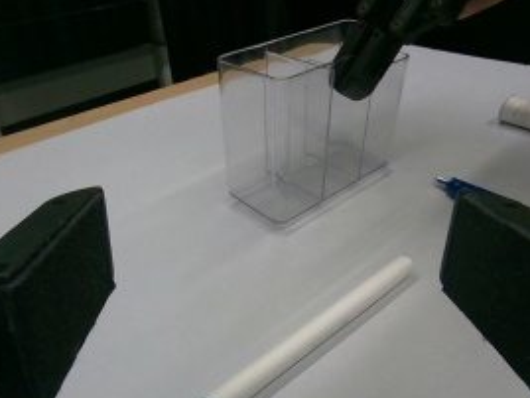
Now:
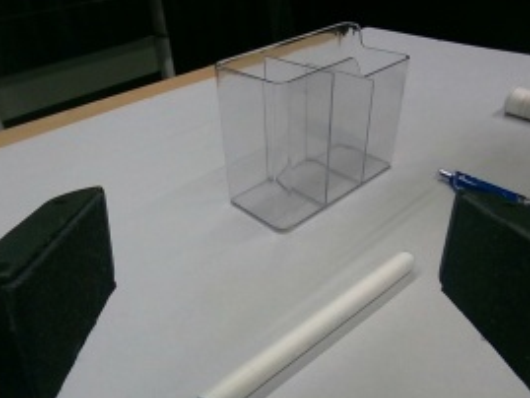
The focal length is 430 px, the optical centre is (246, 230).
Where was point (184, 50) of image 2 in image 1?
[181, 58]
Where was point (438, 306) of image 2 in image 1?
[437, 308]
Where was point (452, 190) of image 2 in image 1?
[448, 194]
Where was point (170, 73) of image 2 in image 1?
[168, 81]
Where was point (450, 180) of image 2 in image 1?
[446, 185]
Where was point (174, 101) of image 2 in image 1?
[174, 108]
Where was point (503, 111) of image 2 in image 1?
[498, 119]
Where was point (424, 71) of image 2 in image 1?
[420, 80]
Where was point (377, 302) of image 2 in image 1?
[377, 305]
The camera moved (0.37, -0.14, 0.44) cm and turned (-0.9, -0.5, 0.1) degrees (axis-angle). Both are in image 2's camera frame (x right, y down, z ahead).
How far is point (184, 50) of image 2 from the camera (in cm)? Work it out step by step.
In image 1: (181, 58)
Lens distortion: small
Without the rotation = (181, 58) rotated by (0.9, 0.5, -0.1) degrees = (184, 50)
Parallax in x = 184 - 184 = 0 px, too small to triangulate
Depth by eye: about 248.7 cm
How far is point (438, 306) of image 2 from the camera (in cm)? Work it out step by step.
In image 1: (437, 308)
Lens distortion: small
Without the rotation = (437, 308) rotated by (0.9, 0.5, -0.1) degrees = (441, 301)
Parallax in y = 301 - 306 = -5 px, too small to triangulate
Depth by eye: about 23.1 cm
